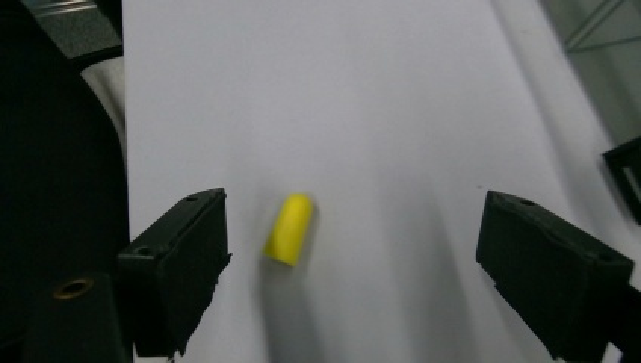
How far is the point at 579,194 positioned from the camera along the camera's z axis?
119 millimetres

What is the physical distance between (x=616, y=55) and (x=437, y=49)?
7.0cm

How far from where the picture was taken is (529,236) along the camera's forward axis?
0.229 ft

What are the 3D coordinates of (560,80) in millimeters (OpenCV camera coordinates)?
(97, -41, 132)

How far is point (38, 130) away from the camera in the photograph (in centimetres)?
16.0

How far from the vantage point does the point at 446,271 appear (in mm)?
114

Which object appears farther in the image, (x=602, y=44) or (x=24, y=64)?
(x=24, y=64)

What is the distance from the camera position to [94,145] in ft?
0.542

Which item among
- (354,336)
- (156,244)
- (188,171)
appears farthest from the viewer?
(188,171)

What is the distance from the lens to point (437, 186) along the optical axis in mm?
123

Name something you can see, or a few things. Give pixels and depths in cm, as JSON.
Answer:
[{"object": "yellow cylinder", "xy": [291, 229], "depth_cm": 11.2}]

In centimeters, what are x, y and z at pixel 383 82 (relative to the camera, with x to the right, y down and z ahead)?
(2.6, -4.1, 13.6)

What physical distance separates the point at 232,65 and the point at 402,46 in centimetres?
7.4

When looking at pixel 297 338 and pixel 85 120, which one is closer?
pixel 297 338

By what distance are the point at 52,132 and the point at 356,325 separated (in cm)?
16.9

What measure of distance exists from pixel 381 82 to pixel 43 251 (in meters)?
0.162

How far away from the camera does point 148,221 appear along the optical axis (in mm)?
125

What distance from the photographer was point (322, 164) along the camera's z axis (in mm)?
128
